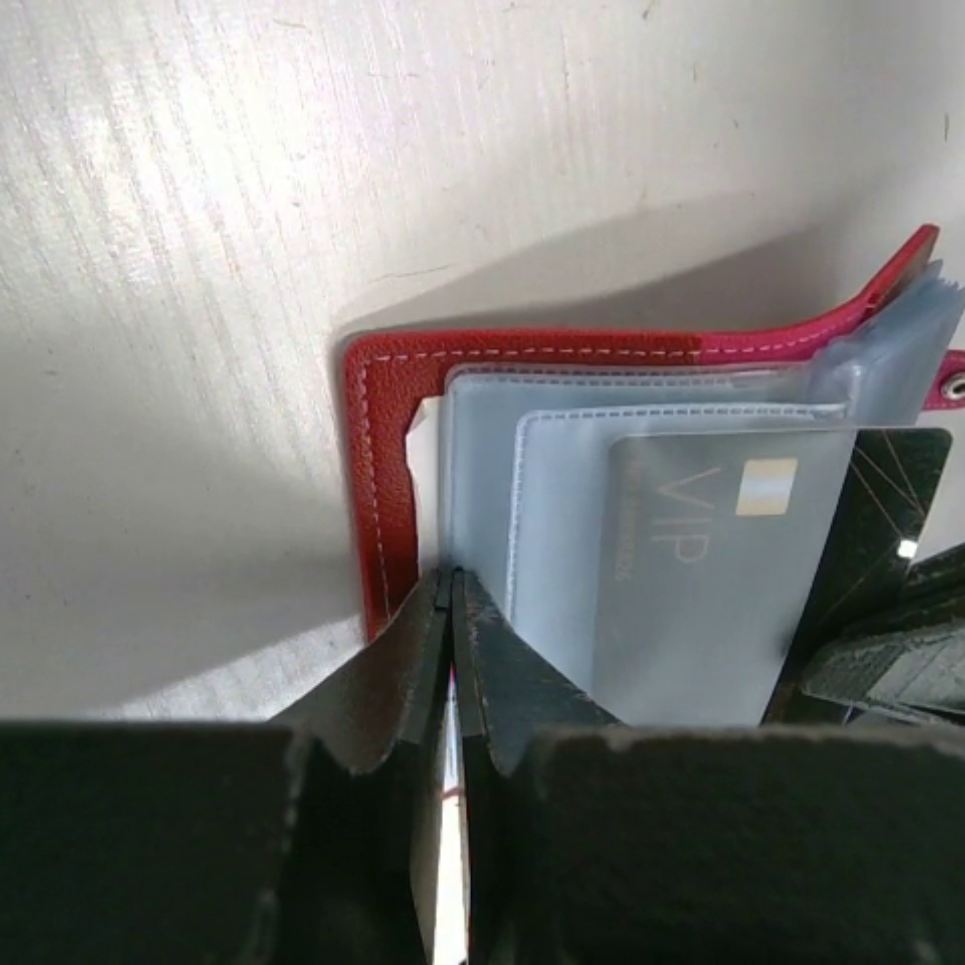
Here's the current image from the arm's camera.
Without moving the vip credit card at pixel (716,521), would the gripper need to be moved left to get in line with it? Reply YES or NO. NO
Determine if the vip credit card sits right or left of the card holder at pixel (563,447) in the picture. right
